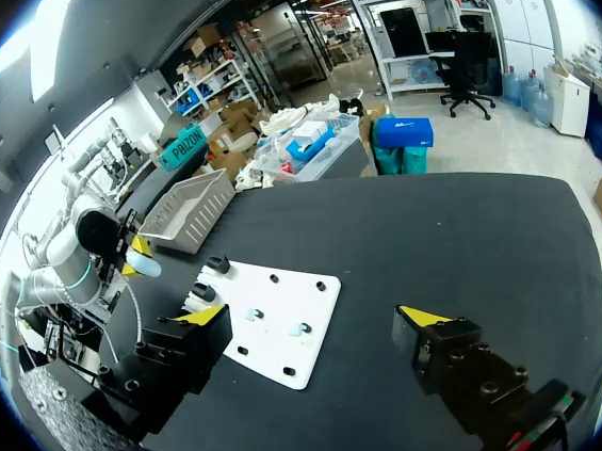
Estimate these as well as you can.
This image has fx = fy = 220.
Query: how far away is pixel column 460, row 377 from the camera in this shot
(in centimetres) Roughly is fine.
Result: About 4 centimetres.
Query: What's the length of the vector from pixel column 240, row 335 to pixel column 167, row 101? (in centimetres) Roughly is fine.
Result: About 545 centimetres.
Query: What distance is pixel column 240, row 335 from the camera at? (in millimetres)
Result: About 297 millimetres.
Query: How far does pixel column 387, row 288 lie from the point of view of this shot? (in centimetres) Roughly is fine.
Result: About 26 centimetres.
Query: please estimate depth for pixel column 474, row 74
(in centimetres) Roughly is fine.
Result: About 131 centimetres.
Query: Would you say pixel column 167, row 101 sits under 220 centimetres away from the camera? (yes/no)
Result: No.
